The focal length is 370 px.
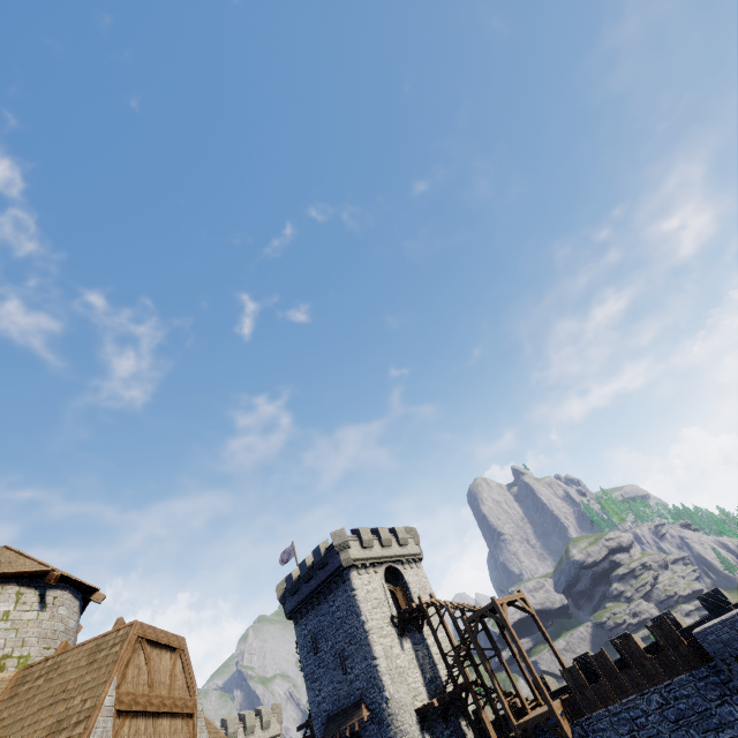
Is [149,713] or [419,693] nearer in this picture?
[149,713]

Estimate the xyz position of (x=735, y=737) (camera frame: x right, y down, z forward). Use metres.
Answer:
(16.88, 16.99, 17.02)

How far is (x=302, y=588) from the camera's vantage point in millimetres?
35375

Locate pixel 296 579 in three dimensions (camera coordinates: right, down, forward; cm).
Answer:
(-707, 2066, 3622)

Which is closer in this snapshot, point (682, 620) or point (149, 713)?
point (149, 713)

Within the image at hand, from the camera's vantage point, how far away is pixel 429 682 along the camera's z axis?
2909 cm

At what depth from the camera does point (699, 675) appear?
18312 mm

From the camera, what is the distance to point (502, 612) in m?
24.5

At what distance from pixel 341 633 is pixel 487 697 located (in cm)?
1179

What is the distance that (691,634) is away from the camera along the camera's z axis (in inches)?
837

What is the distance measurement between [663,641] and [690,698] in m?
2.30

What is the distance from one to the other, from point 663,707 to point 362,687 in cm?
1941

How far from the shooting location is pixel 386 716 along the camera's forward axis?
2591 cm

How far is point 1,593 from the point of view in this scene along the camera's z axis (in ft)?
36.3

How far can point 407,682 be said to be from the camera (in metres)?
27.9

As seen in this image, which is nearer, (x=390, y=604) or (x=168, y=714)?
(x=168, y=714)

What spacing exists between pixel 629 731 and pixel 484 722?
28.0 feet

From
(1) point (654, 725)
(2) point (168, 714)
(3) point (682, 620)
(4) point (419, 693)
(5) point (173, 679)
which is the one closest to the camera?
(2) point (168, 714)

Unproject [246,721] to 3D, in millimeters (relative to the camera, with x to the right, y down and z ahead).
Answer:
(-14124, 40515, 42438)

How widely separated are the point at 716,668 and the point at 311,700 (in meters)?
29.1

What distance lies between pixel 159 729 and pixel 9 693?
3769 millimetres

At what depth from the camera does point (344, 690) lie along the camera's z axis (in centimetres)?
2933

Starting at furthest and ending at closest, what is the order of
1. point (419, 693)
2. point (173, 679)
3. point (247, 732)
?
point (247, 732) → point (419, 693) → point (173, 679)
